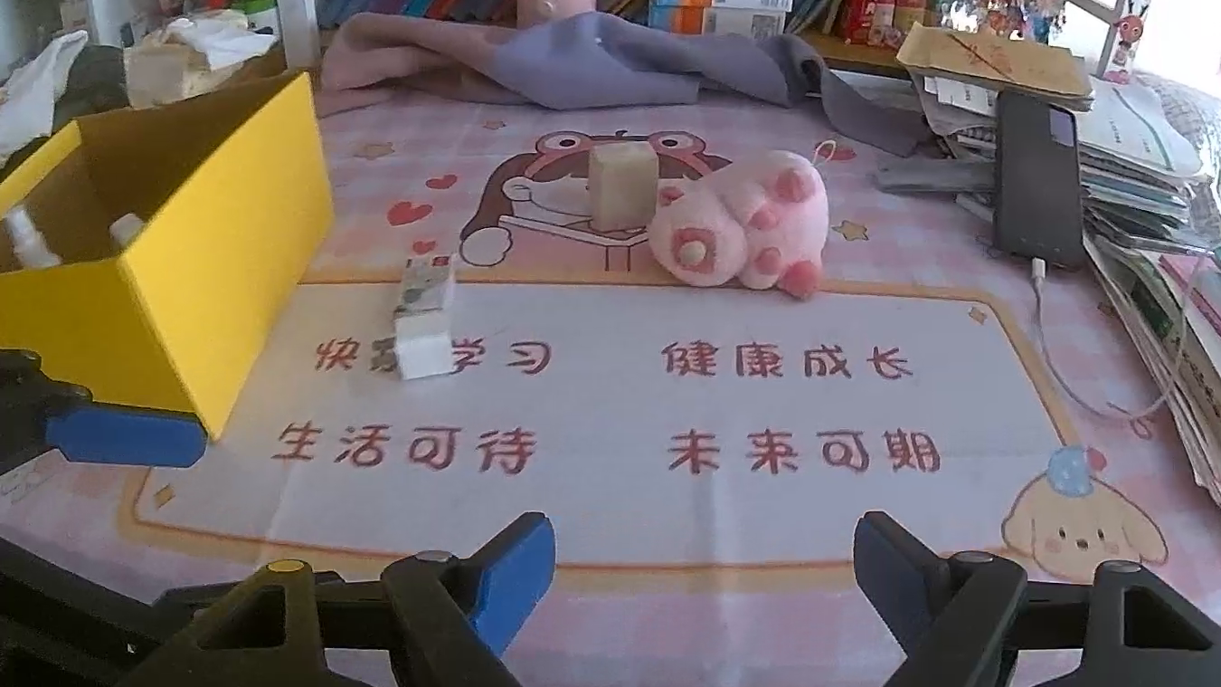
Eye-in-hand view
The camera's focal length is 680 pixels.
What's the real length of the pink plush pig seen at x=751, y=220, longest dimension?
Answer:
101 mm
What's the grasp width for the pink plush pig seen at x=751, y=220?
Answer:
71 mm
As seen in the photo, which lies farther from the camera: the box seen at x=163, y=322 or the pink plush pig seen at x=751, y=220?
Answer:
the pink plush pig
